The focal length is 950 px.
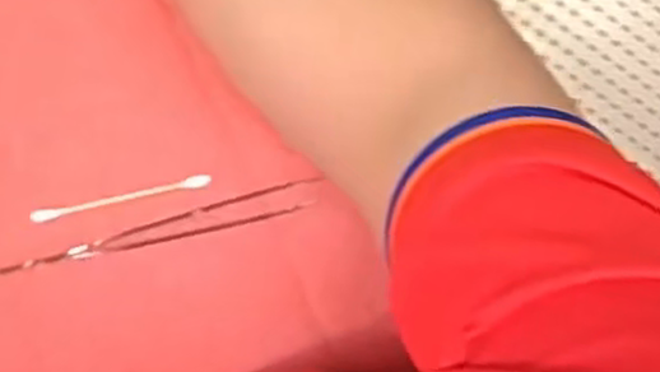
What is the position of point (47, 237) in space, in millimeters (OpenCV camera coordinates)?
(-113, 21, 375)

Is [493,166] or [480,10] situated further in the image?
[480,10]

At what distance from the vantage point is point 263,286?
38.7cm

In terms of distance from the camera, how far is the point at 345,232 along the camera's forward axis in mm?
386

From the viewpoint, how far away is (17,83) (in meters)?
0.378

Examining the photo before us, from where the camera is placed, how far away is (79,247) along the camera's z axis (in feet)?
1.232

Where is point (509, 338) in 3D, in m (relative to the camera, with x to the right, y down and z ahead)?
(0.047, 0.040, 0.250)

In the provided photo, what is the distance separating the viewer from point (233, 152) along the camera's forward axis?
38.3 cm

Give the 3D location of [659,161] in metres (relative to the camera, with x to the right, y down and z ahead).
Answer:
(0.136, -0.010, 0.399)

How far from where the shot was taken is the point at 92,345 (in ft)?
1.247

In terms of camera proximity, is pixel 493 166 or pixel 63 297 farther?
pixel 63 297

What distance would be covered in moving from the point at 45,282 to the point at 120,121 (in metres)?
0.071

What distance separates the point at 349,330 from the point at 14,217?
5.60 inches

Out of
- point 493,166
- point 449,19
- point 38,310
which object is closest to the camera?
point 493,166

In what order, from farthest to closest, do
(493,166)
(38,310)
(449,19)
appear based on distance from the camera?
(38,310), (449,19), (493,166)

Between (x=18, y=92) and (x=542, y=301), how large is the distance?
230 mm

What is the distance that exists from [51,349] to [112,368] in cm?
2.6

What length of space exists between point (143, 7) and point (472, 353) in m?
0.204

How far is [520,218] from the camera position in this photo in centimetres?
27.5

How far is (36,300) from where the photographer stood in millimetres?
373

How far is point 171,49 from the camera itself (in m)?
0.381

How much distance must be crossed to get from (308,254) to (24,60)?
0.450 ft
